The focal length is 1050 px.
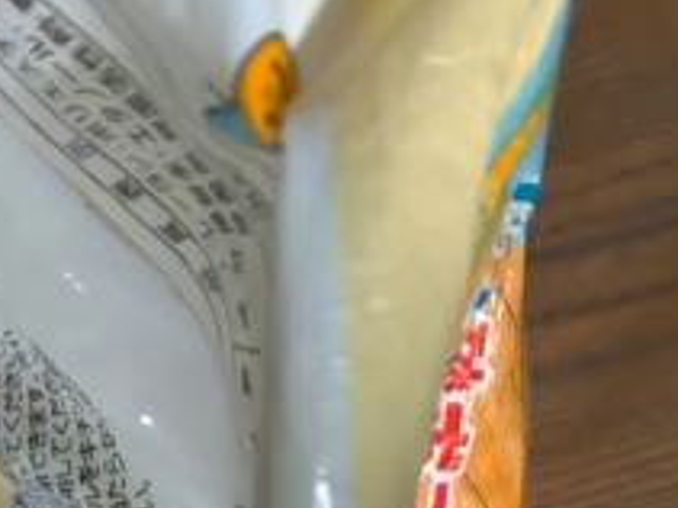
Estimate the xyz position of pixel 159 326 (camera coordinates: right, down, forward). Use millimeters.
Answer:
(-18, 7, 103)

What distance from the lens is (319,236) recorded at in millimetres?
81

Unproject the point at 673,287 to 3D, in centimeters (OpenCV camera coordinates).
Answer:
(6.1, 0.6, 19.3)

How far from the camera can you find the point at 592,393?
19.6cm

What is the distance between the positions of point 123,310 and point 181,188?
0.02m

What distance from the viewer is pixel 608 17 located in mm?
188

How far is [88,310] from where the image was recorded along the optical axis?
105 mm

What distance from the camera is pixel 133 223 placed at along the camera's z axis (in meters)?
0.10

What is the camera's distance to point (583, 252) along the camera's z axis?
0.633ft

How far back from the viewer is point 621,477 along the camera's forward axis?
7.77 inches

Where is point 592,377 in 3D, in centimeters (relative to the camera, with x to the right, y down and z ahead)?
(4.7, 2.3, 19.5)

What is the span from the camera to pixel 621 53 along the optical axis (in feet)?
0.62

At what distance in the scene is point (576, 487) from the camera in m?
0.20
